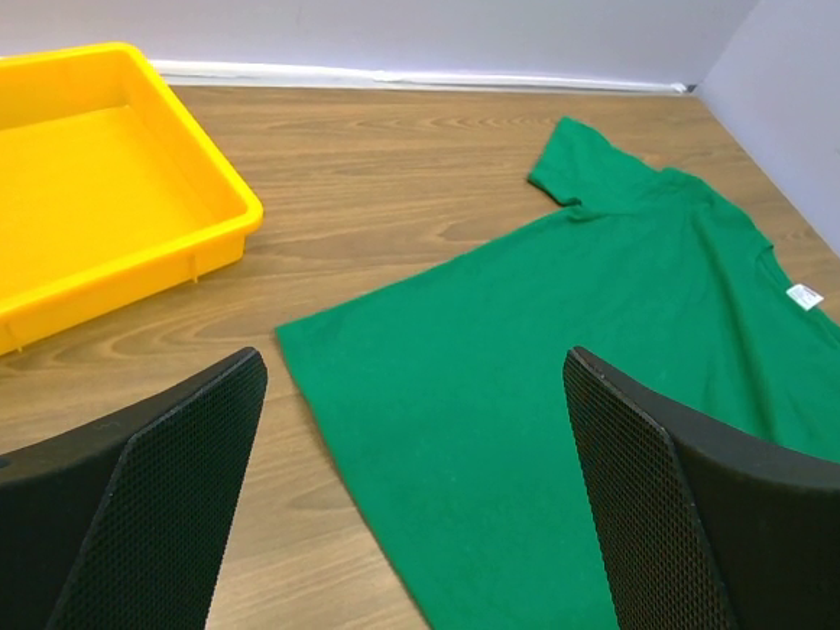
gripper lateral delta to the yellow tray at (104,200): left by 28cm
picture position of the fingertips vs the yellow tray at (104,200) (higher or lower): lower
